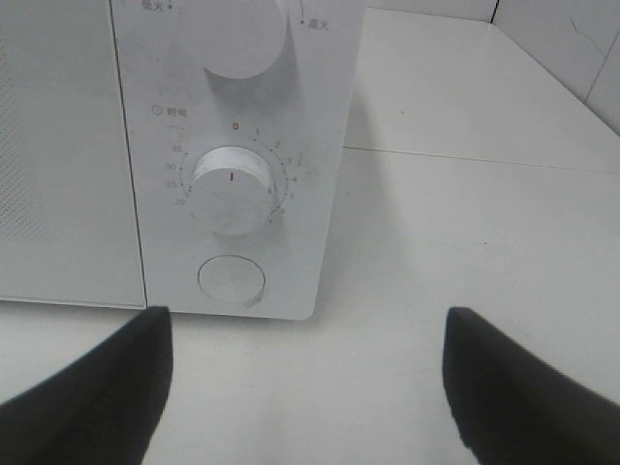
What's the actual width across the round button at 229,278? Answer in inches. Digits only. 1.4
